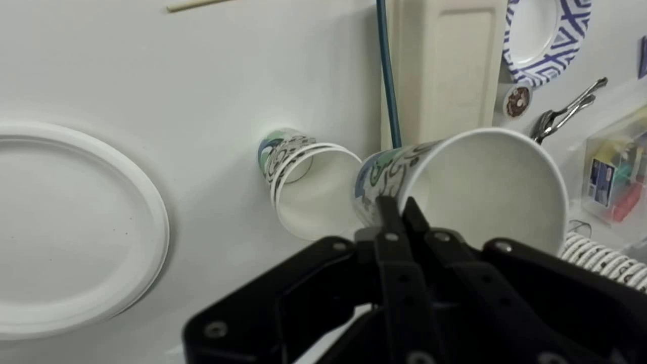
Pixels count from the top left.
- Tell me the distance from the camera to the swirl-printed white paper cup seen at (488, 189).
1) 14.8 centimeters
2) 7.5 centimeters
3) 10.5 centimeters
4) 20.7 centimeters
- 4
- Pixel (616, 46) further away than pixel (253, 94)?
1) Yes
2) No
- 1
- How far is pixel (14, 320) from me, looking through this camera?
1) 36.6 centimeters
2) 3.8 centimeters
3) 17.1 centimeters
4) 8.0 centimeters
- 1
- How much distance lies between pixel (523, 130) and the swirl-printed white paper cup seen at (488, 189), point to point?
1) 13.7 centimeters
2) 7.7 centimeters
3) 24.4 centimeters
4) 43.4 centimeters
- 4
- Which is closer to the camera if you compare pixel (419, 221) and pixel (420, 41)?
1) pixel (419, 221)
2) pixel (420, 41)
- 1
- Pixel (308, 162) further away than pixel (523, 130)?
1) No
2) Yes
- 1
